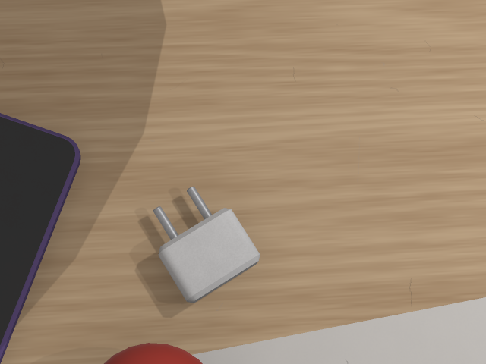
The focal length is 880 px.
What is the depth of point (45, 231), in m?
0.422
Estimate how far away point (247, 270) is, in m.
0.432
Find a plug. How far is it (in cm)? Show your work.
Pixel: (206, 251)
Edges: (163, 262), (235, 217)
Apparent size = √((235 − 163)² + (262 − 217)²) = 85 px
Real size ≈ 4.0 cm
Depth = focal length × real size ÷ apparent size = 880 × 4.0 ÷ 85 = 41.4 cm
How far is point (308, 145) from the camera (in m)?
0.448
